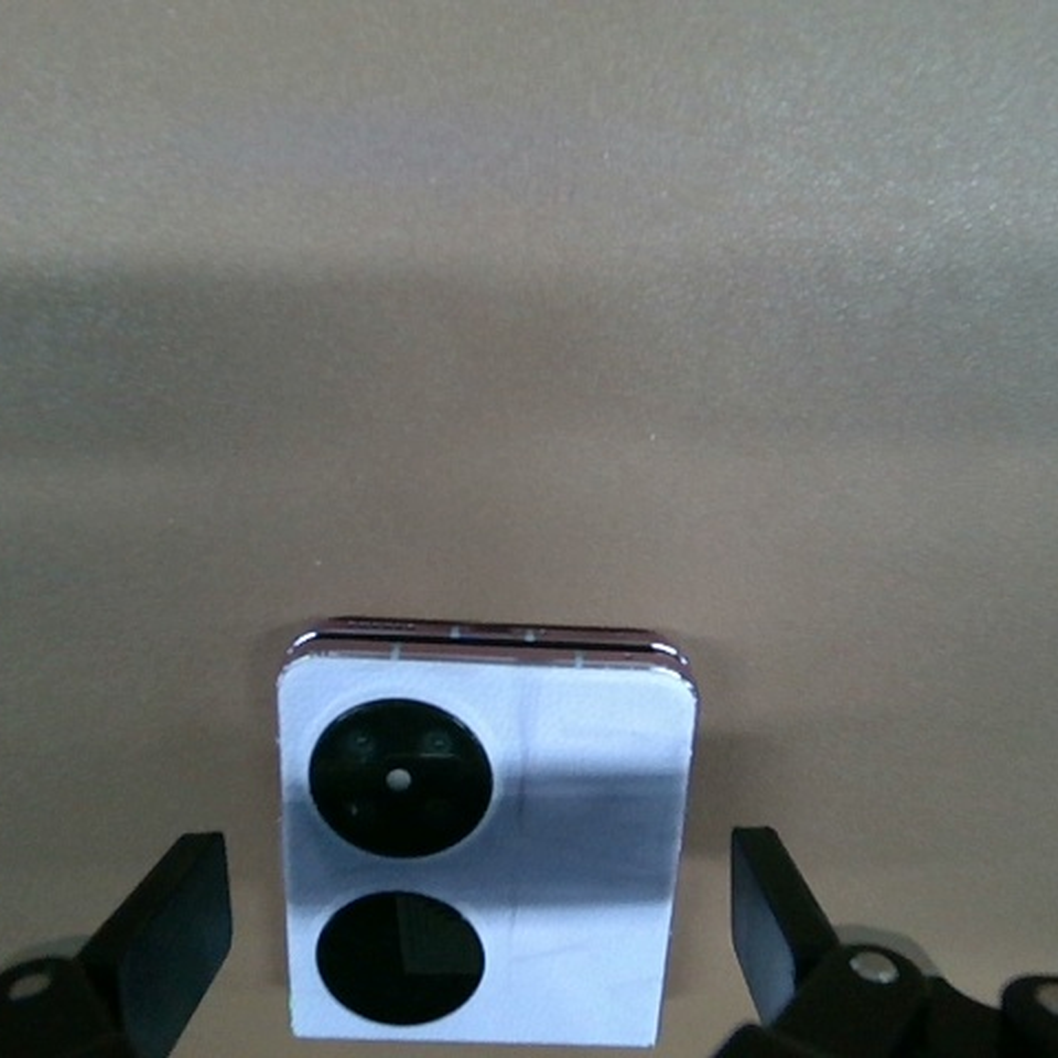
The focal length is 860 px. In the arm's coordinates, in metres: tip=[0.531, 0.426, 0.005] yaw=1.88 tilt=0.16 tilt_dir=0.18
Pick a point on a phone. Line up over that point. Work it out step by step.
Phone: pixel (490, 869)
Going straight down, the gripper lands at: (480, 842)
Offset right in the image ≈ 0.003 m
Offset up in the image ≈ 0.003 m
Image right, in the arm's axes = (cos(yaw), sin(yaw)) = (cos(1.88), sin(1.88)) = (-0.304, 0.953)
Image up, in the arm's axes = (-sin(yaw), cos(yaw)) = (-0.953, -0.304)
Move = offset right × image right + offset up × image up = 0.003 × (-0.304, 0.953) + 0.003 × (-0.953, -0.304) = (-0.004, 0.002) m
Target = tip + move = (0.531, 0.426) + (-0.004, 0.002) = (0.527, 0.428) m
Length of the move = √((-0.004)² + 0.002²) = 0.004 m
Lined up to begin with (within 0.02 m)? 0.004 < 0.02, so yes
